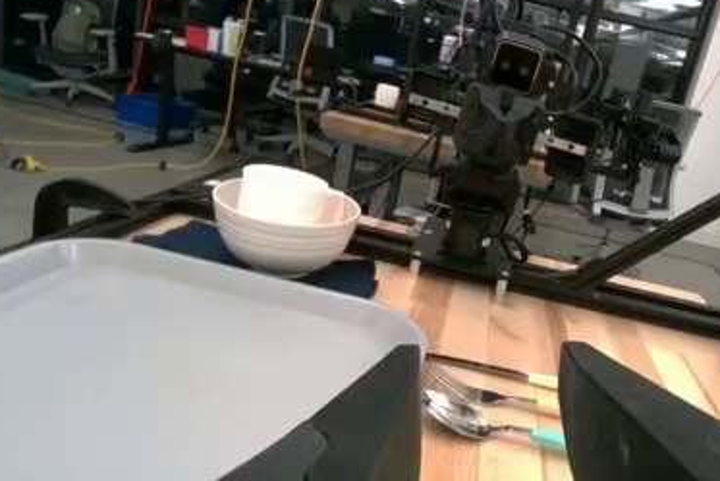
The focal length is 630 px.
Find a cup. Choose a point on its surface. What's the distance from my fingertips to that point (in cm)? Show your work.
Where the fingertips would meet: pixel (498, 372), depth ≈ 11.0 cm
Cup: pixel (284, 196), depth ≈ 68.6 cm
Ahead = object depth - fingertip depth = 68.6 - 11.0 = 57.6 cm
Right of the fingertips ≈ -18.1 cm
Down from the fingertips ≈ -9.2 cm
Straight-line distance = sqrt(ahead^2 + right^2 + down^2) = sqrt(57.6^2 + (-18.1)^2 + (-9.2)^2) = 61.1 cm
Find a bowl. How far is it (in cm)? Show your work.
Position in the image: (288, 250)
Edge pixels: (217, 221), (349, 239)
Span in the image = sqrt((349 - 217)^2 + (239 - 221)^2) = 133 px
Physical span ≈ 12.8 cm
Distance from the camera = focal length * physical span / span in the image = 630 * 12.8 / 133 = 60.6 cm
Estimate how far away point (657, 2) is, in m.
4.385
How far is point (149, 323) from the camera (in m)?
0.496
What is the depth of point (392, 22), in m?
4.095
